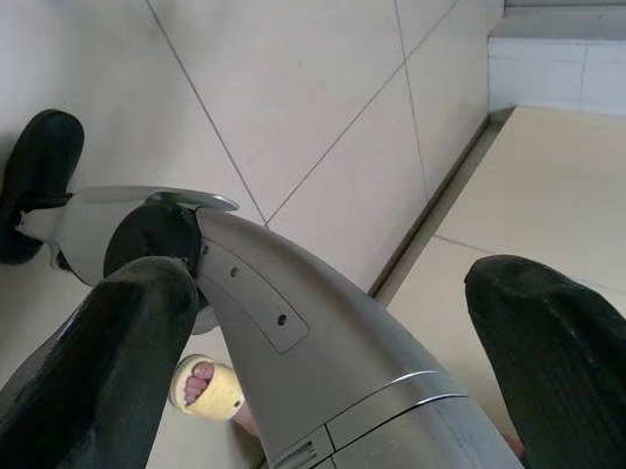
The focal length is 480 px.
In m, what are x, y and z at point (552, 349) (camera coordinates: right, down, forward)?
(0.037, 0.018, 0.075)

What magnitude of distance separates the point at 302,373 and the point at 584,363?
0.444 feet

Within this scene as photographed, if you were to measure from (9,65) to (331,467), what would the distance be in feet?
1.788

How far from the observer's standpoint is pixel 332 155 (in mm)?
930

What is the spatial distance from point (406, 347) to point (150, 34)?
0.576m

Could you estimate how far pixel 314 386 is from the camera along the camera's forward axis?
0.185 m

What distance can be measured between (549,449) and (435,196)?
1290mm

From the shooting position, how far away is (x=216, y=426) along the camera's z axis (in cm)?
83.7

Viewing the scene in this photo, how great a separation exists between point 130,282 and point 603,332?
73mm

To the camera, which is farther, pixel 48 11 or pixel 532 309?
pixel 48 11

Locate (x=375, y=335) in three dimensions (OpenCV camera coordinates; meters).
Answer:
(0.025, 0.040, 0.191)

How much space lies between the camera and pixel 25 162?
1.718ft

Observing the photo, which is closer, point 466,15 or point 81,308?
point 81,308

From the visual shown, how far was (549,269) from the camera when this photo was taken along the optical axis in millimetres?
89

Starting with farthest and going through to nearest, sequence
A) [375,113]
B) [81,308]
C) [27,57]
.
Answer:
[375,113]
[27,57]
[81,308]

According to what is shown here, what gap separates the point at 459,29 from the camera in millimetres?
1133

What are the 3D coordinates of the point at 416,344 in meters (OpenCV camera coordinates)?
(0.042, 0.046, 0.198)

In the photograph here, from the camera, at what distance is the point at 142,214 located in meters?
0.310

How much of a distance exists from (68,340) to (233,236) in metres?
0.198

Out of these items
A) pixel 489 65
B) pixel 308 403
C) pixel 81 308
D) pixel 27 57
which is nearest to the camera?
pixel 81 308

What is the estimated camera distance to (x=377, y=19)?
35.53 inches

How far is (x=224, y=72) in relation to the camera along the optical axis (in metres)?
0.706

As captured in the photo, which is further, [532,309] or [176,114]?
[176,114]
